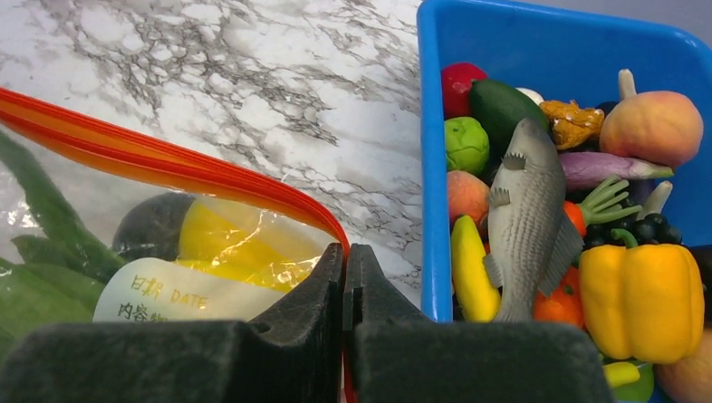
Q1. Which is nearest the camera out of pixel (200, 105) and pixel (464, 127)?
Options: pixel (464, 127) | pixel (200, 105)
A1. pixel (464, 127)

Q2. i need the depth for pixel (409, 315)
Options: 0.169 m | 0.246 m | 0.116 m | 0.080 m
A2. 0.080 m

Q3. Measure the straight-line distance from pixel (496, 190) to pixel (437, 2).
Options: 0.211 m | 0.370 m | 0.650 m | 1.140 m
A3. 0.211 m

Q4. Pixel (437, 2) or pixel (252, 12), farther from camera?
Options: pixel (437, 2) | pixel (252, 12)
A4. pixel (252, 12)

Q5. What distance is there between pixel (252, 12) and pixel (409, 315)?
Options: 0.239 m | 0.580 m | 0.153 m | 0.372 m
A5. 0.580 m

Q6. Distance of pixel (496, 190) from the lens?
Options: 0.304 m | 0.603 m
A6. 0.304 m

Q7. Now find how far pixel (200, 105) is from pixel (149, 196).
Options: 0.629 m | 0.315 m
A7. 0.315 m

